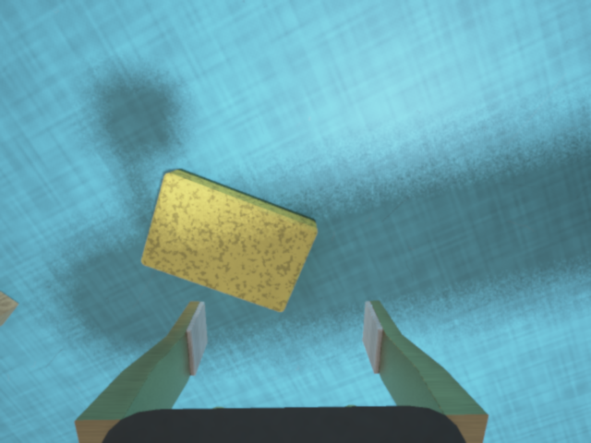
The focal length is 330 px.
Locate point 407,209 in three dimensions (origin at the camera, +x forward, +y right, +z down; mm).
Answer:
(246, 83, -9)

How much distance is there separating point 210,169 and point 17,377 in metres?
0.260

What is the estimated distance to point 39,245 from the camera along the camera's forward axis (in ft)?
0.846

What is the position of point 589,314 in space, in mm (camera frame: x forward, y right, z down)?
(269, 237, 75)

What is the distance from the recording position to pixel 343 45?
21.5cm

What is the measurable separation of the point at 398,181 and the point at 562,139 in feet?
0.375

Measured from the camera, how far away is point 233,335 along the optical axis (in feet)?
0.915

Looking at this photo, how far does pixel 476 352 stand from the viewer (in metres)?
0.281

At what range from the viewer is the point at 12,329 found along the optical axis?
11.01 inches

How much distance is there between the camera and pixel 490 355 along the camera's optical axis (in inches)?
11.09

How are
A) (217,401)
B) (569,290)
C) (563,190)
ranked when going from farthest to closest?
(217,401) > (569,290) > (563,190)

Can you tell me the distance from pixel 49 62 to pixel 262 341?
25.3cm

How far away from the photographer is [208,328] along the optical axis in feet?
0.909

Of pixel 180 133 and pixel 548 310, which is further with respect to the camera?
pixel 548 310

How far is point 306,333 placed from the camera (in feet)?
0.911

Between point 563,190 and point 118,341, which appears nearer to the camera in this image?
point 563,190

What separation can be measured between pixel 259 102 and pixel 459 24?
136mm

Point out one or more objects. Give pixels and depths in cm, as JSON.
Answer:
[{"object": "sponge", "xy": [227, 240], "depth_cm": 22.8}]
